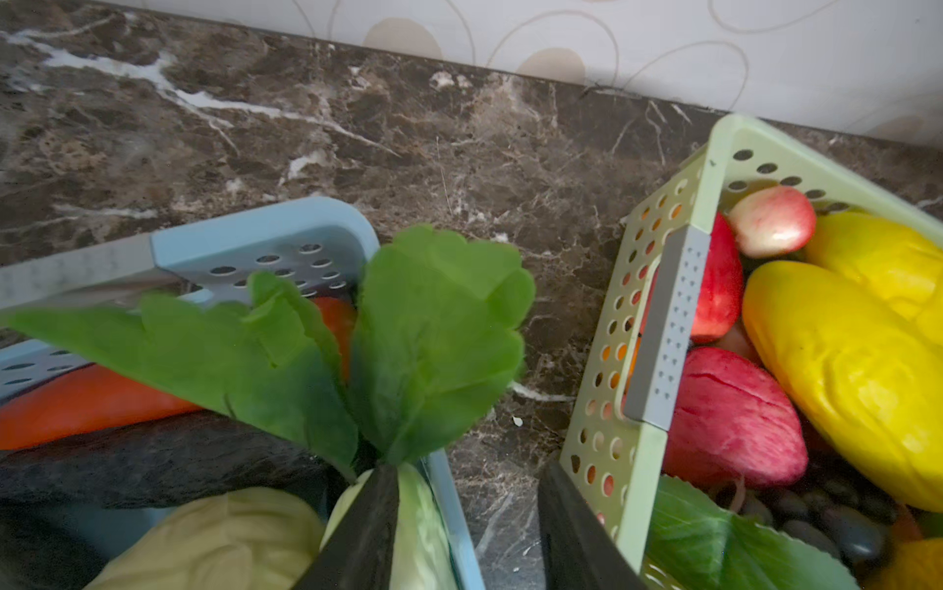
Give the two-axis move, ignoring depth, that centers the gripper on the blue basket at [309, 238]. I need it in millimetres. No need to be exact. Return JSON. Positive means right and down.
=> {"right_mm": -55, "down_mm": -52}
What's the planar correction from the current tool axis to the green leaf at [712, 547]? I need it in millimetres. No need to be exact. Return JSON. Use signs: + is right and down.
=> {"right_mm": 98, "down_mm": 53}
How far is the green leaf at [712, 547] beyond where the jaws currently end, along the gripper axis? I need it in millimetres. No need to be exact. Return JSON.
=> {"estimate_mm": 12}
